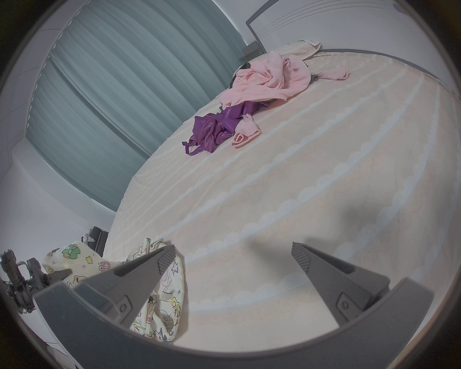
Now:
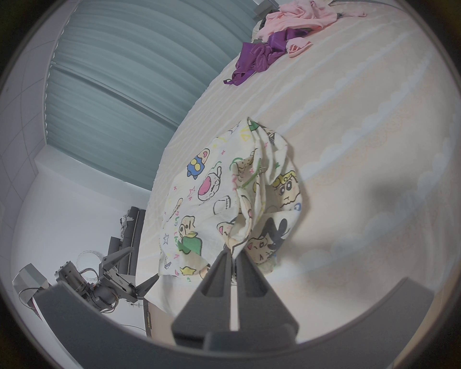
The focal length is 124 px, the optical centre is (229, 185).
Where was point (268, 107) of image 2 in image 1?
[190, 220]
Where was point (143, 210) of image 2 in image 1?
[106, 233]
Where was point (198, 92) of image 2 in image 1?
[173, 126]
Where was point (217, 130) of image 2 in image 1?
[160, 210]
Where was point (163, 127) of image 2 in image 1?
[135, 153]
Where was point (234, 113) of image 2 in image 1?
[173, 201]
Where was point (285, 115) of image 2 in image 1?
[195, 244]
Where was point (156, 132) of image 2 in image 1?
[127, 157]
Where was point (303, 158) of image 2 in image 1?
[191, 296]
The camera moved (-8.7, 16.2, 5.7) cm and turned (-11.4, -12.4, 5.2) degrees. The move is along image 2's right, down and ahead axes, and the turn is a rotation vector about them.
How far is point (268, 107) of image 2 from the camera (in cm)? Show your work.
Same point in image 1: (190, 220)
Lens distortion: too large to triangulate
Depth ≈ 19.2 cm
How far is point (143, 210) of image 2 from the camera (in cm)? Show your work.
Same point in image 1: (106, 233)
Lens distortion: too large to triangulate
Depth ≈ 199.8 cm
